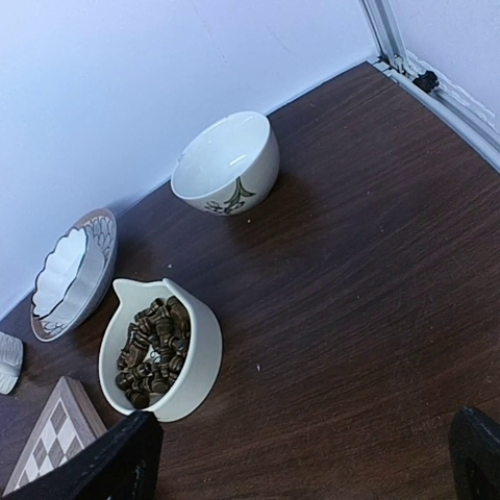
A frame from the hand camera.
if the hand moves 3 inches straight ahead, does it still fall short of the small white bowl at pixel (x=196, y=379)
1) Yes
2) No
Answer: 1
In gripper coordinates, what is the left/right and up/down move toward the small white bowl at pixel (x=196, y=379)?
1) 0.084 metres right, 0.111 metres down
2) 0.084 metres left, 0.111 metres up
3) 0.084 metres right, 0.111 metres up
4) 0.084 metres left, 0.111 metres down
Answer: 4
